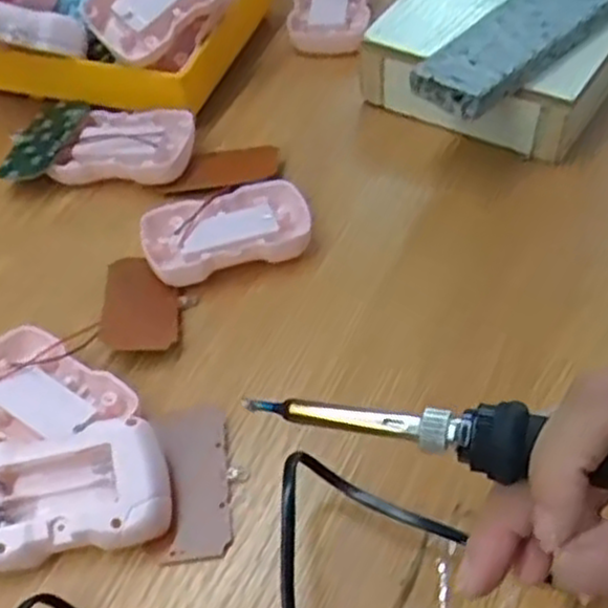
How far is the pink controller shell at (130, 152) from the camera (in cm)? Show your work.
Edges: (60, 155), (191, 155)
True span ≈ 8.0 cm
Span in the image = 191 - 60 = 131 px
Focal length ≈ 800 px
Depth = focal length × true span / span in the image = 800 × 8.0 / 131 = 48.9 cm
